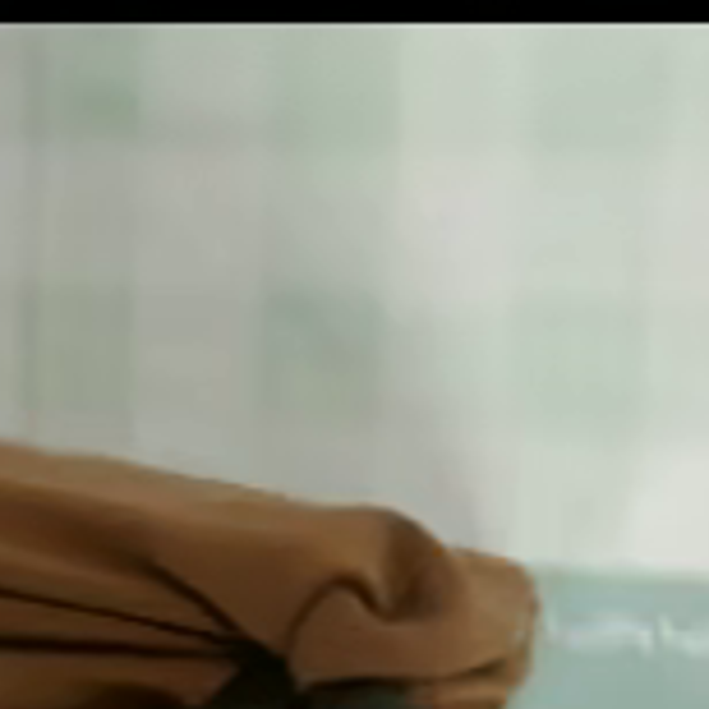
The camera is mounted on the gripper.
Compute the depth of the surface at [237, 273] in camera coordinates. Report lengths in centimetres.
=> 35
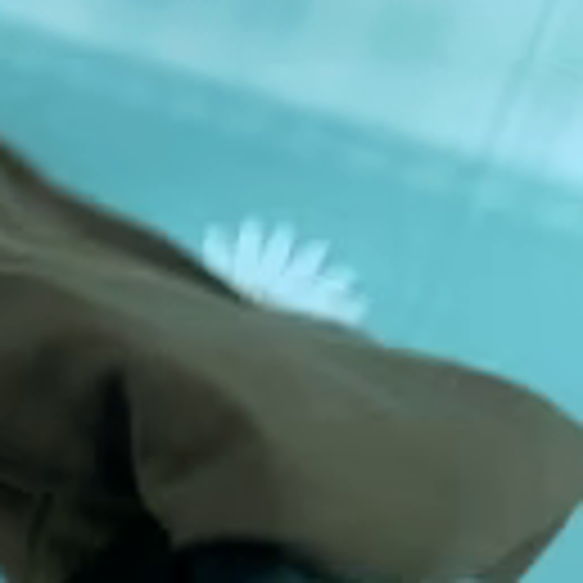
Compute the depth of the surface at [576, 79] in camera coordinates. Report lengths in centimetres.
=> 56
